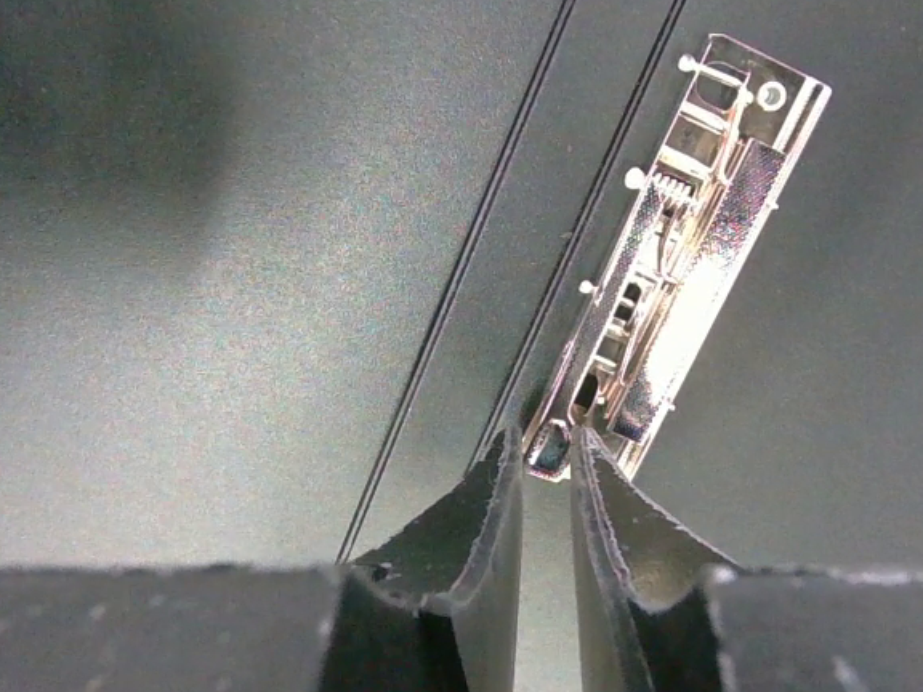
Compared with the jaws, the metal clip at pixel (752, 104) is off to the right.
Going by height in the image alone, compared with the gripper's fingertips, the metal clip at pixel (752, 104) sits higher.
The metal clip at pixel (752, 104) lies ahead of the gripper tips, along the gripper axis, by 49 millimeters.
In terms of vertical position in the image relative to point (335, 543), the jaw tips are further up.
